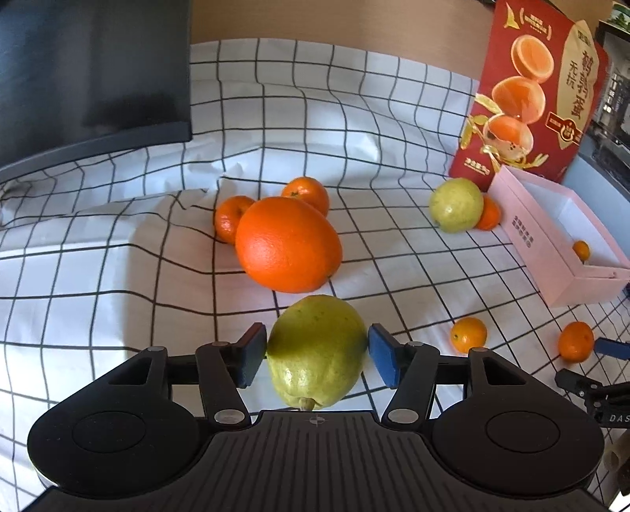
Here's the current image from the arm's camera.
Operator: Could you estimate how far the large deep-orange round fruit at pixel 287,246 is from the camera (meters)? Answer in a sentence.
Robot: The large deep-orange round fruit at pixel 287,246 lies at roughly 0.193 m from the camera.
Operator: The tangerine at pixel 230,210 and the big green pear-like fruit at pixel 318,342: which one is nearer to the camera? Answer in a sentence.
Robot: Of the tangerine at pixel 230,210 and the big green pear-like fruit at pixel 318,342, the lower depth value goes to the big green pear-like fruit.
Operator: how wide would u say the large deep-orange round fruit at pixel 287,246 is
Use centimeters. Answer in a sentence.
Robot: To fit around the large deep-orange round fruit at pixel 287,246, the fingers should spread 7.5 cm.
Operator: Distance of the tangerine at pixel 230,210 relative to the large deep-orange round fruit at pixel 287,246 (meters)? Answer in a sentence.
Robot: A straight line from the large deep-orange round fruit at pixel 287,246 to the tangerine at pixel 230,210 would be 0.081 m long.
